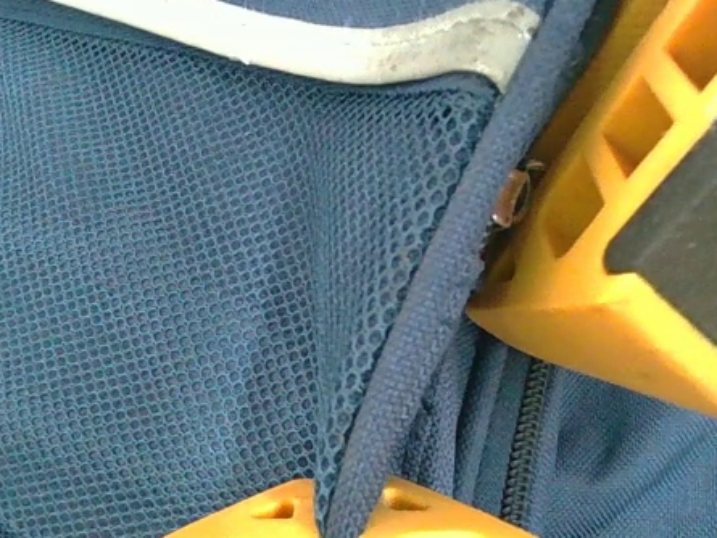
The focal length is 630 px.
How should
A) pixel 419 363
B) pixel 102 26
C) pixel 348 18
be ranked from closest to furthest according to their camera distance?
pixel 419 363, pixel 348 18, pixel 102 26

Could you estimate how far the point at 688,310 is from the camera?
0.211 ft

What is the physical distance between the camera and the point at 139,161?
117 mm

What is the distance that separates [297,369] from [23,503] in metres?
0.056

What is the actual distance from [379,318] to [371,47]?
0.134 ft

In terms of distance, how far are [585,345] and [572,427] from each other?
0.229ft

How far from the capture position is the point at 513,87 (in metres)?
0.076

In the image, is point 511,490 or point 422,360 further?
point 511,490

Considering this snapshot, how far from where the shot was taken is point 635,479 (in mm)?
146

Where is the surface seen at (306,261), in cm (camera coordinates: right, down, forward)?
(-0.8, -0.1, 9.9)

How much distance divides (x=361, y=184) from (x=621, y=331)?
0.127 feet

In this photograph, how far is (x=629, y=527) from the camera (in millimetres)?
144

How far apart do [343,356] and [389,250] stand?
0.015 metres

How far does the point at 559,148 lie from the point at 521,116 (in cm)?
1.0

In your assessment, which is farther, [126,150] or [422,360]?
[126,150]

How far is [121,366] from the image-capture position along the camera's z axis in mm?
106

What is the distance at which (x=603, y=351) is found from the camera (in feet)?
0.255

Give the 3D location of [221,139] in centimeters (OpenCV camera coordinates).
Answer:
(-2.5, -2.3, 11.2)

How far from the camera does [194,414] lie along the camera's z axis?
3.94 inches

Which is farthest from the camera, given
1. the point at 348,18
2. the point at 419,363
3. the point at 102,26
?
the point at 102,26

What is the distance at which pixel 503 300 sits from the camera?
84mm

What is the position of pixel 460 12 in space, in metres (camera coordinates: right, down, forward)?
(0.013, -0.034, 0.084)
